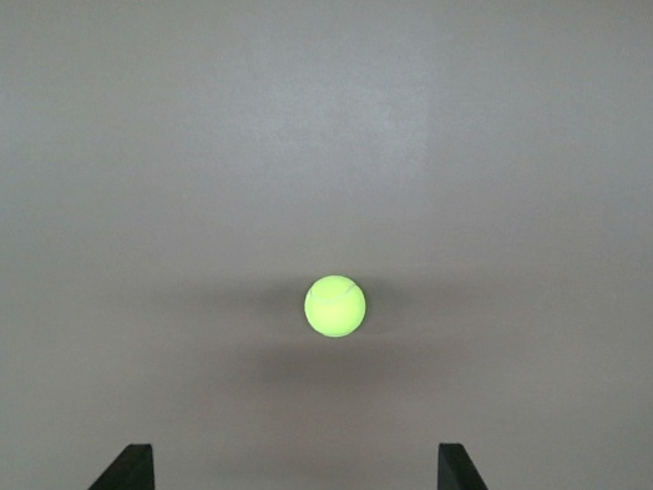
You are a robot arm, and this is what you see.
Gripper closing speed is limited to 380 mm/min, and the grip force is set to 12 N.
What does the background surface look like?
It is a plain, smooth grey surface with soft shadows and a faint sheen.
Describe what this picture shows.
A bright yellow-green tennis ball sits alone on a plain grey surface, with two dark gripper fingertips showing at the bottom edge.
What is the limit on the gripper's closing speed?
The closing speed is limited to 380 mm/min.
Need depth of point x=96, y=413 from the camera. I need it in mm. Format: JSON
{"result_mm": 566}
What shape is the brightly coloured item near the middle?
It is round, like a sphere.
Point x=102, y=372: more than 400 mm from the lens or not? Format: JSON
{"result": true}
